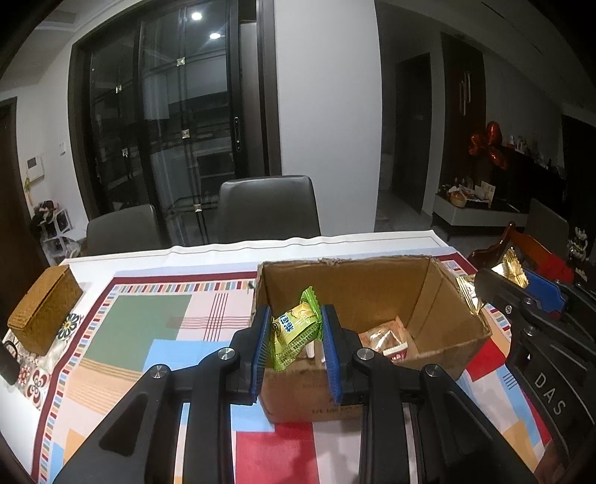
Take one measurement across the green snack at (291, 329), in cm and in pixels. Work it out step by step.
Actual size ≈ 2.1 cm
Edges: (279, 315), (306, 345)
Size in the image = √((306 - 279)² + (345 - 315)²) = 40 px
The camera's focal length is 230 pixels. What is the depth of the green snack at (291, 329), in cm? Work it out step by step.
Depth = focal length × actual size / size in the image = 230 × 2.1 / 40 = 12.1 cm
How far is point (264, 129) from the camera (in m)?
1.144
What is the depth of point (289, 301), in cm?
30.0
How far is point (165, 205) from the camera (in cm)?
141.8
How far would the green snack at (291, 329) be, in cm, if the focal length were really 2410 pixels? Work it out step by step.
Depth = focal length × actual size / size in the image = 2410 × 2.1 / 40 = 126.5 cm
